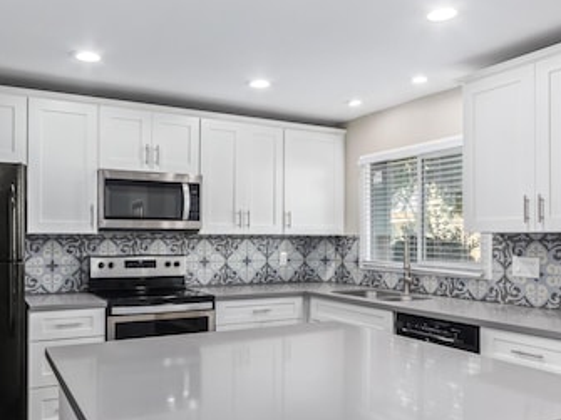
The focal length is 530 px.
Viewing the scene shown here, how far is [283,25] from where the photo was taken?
8.82 feet

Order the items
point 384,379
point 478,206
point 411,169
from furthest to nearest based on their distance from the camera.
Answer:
point 411,169 > point 478,206 > point 384,379

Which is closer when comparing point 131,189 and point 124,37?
point 124,37

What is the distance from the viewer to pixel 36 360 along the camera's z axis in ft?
10.2

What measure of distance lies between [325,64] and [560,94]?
127cm

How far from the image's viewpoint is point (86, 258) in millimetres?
3858

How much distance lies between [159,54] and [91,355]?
1.94m

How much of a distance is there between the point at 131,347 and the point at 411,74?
2518 mm

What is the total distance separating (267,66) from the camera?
130 inches

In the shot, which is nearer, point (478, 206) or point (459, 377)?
point (459, 377)

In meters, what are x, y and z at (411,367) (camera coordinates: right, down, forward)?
(0.38, 0.47, 1.58)

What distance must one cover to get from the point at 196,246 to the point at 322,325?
88.7 inches

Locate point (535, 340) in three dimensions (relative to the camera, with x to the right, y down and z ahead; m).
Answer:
(1.20, 0.62, 2.57)

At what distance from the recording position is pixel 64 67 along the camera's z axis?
3.27m

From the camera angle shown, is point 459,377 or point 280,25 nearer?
point 459,377

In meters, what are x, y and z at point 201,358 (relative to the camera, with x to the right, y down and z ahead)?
(-0.25, 0.47, 1.66)

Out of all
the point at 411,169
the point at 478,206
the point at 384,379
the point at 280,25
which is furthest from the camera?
the point at 411,169

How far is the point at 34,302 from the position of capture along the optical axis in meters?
3.29

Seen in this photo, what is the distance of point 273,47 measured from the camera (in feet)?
9.80

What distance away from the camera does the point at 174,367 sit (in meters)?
1.54

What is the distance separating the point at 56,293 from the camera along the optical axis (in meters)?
3.73

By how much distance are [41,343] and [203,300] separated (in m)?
1.07

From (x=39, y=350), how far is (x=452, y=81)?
3.13 meters
